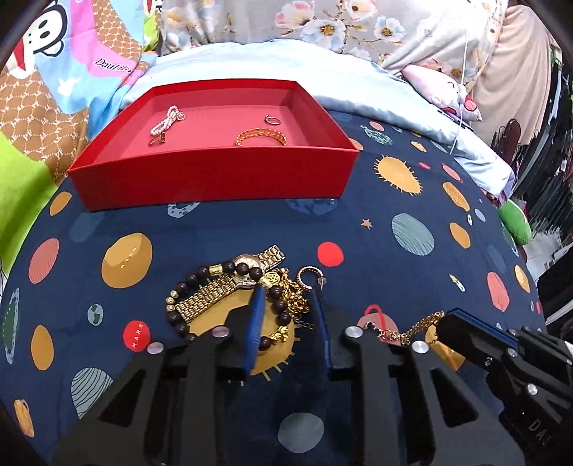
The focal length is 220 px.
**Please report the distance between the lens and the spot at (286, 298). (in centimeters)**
Around 12.7 centimeters.

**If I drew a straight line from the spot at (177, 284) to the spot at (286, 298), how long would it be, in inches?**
2.6 inches or so.

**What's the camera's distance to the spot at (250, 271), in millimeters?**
About 131 millimeters from the camera.

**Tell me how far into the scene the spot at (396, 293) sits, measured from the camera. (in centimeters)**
Maybe 13.8 centimeters.

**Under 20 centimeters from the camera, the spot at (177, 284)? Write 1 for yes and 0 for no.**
1

